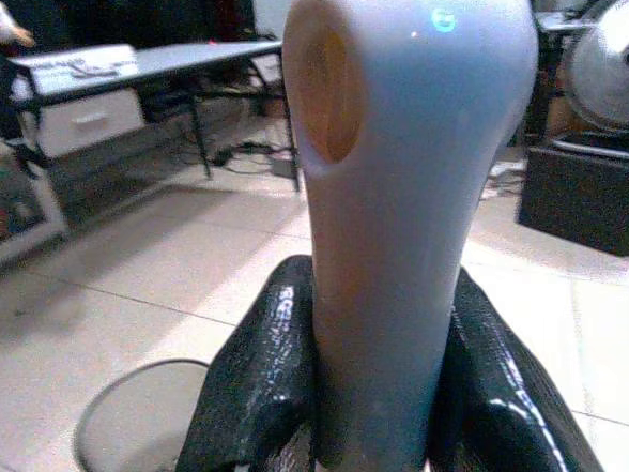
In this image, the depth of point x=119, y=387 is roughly 75 centimetres.
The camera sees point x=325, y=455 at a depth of 7 centimetres.
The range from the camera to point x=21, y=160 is 91 centimetres.
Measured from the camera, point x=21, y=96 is 97 centimetres away.
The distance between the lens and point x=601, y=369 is 98 centimetres.
